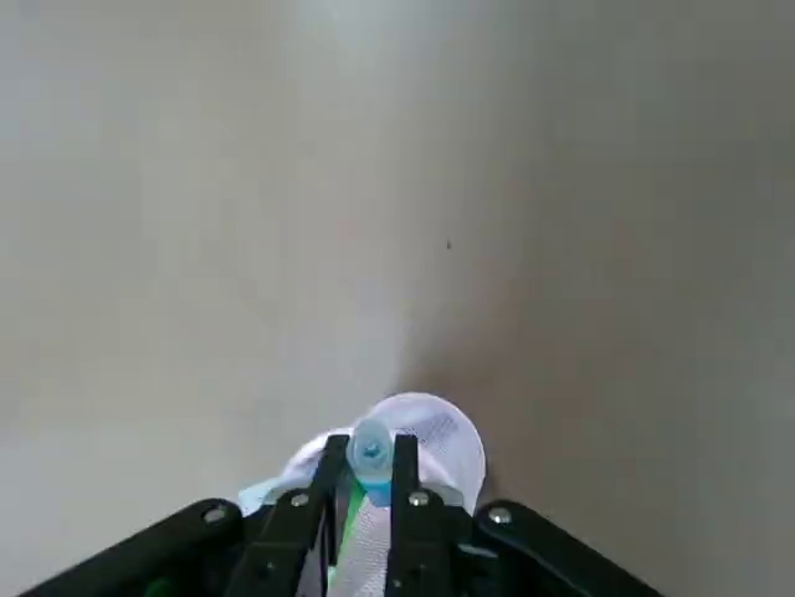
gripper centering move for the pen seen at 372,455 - 0.000 m to the left / 0.006 m up
